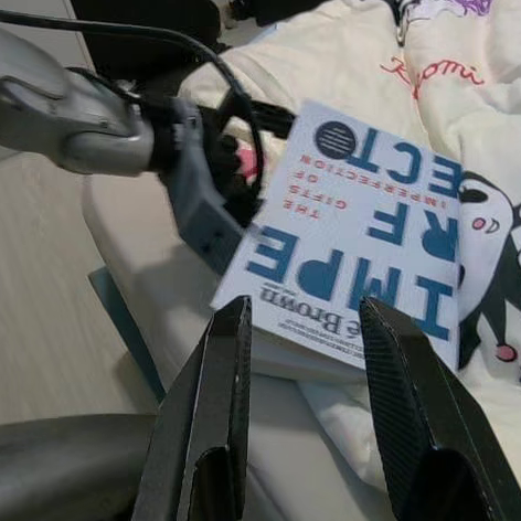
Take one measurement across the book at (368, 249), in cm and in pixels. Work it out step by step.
Physical size: about 12.3 cm
Opposite edges: (263, 205), (457, 286)
Apparent size = sqrt((457 - 263)^2 + (286 - 205)^2) = 210 px
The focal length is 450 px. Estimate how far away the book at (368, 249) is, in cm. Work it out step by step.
Distance from the camera = focal length * physical size / apparent size = 450 * 12.3 / 210 = 26.4 cm
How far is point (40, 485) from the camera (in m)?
0.303
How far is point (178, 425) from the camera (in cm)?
7.1
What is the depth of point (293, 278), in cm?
25.0
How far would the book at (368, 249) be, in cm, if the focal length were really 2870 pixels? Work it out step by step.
Distance from the camera = focal length * physical size / apparent size = 2870 * 12.3 / 210 = 168.1 cm
